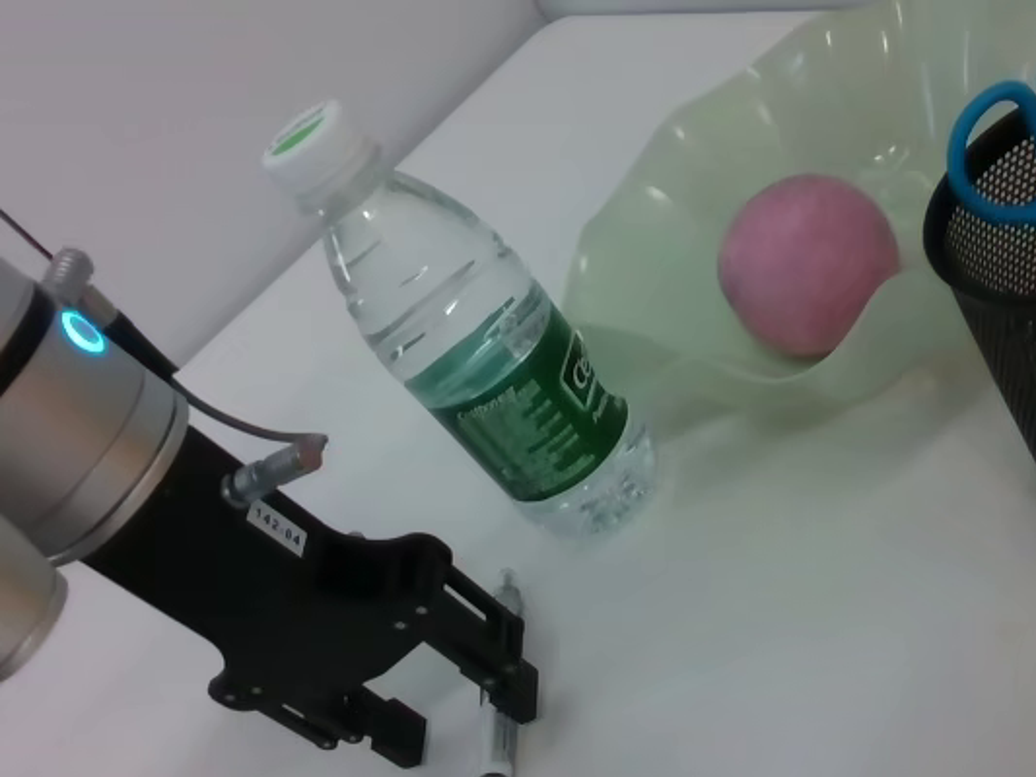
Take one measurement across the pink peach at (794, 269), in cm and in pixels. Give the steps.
Real span ~ 6.4 cm
Edge pixels: (746, 330), (860, 189)
Span in pixels = sqrt((860 - 746)**2 + (330 - 189)**2) = 181 px
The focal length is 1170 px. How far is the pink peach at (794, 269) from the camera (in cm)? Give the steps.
Distance = focal length * real span / span in pixels = 1170 * 6.4 / 181 = 41.4 cm
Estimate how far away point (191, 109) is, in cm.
78.1
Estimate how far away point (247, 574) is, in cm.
33.1
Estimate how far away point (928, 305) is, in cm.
36.7
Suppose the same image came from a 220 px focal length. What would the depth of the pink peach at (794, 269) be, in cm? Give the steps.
Distance = focal length * real span / span in pixels = 220 * 6.4 / 181 = 7.8 cm
